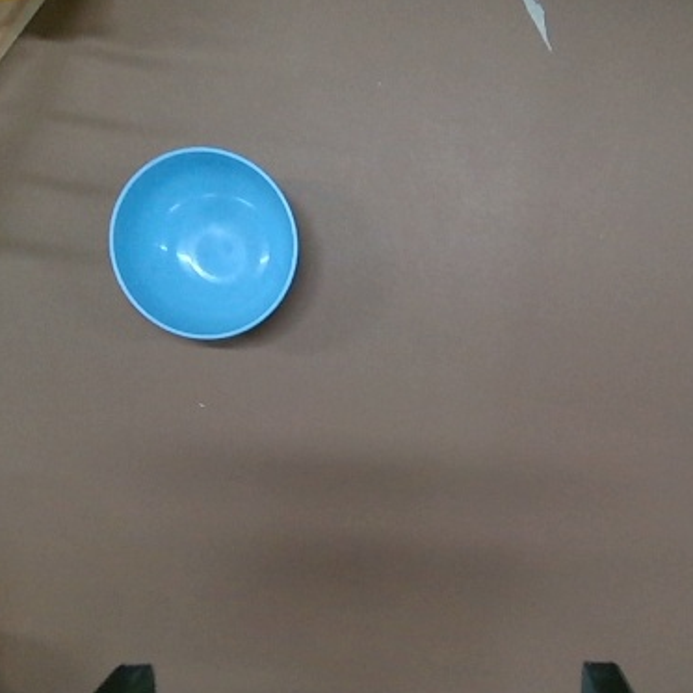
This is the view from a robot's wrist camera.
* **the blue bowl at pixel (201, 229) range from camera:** 21 inches
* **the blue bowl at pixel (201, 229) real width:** 5 inches
